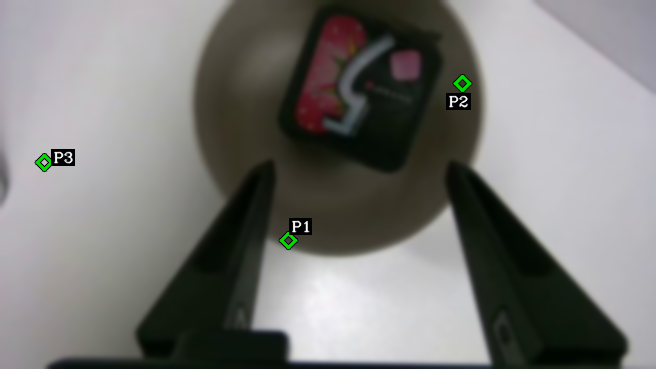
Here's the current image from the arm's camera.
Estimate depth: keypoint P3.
Maybe 18.0 cm.
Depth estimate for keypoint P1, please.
It's roughly 14.1 cm from the lens.
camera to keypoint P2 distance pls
Close to 15.3 cm.
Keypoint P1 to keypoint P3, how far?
14.8 cm or so.
